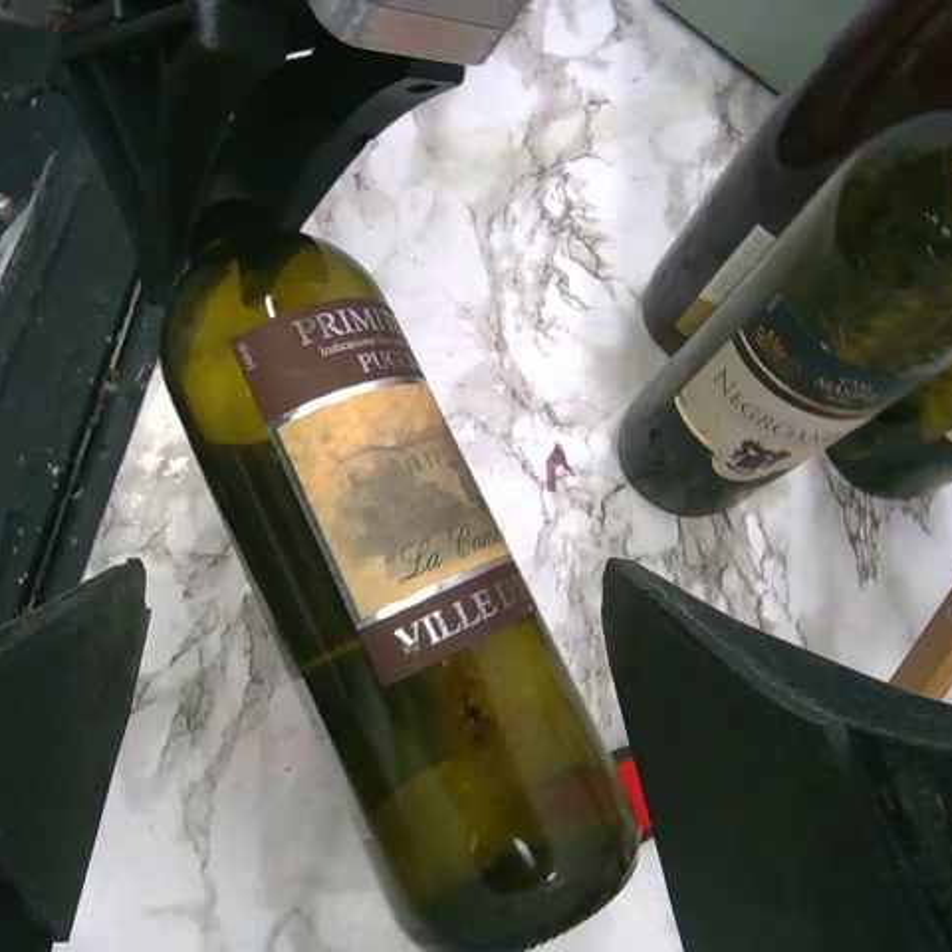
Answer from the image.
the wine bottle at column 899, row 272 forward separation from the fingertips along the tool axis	119 mm.
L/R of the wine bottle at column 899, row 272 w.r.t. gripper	Right.
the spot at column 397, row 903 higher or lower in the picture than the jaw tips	Lower.
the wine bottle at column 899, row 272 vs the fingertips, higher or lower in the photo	Higher.
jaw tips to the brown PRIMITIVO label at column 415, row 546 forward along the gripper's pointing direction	34 mm.
